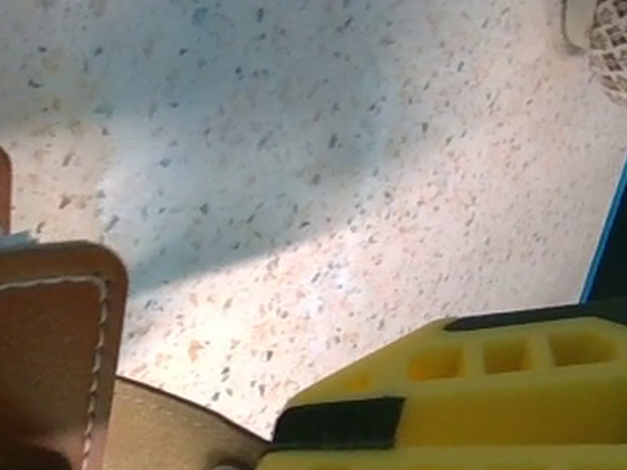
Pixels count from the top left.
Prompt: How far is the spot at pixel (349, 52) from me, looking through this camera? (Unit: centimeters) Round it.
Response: ~19 centimeters

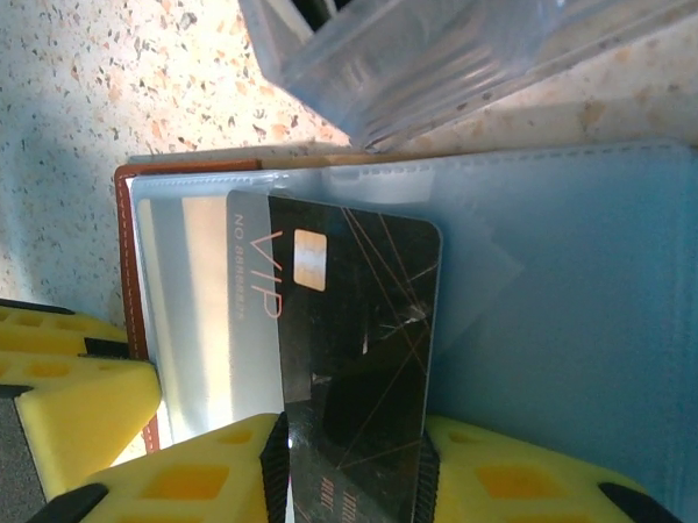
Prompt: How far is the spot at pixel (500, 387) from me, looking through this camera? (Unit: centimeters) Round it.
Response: ~8 centimeters

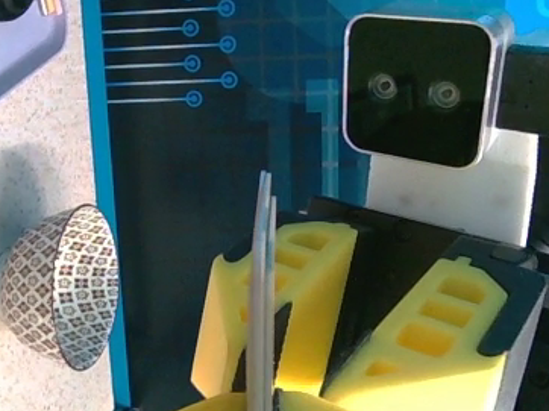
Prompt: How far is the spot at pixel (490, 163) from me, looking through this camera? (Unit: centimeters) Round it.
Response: ~17 centimeters

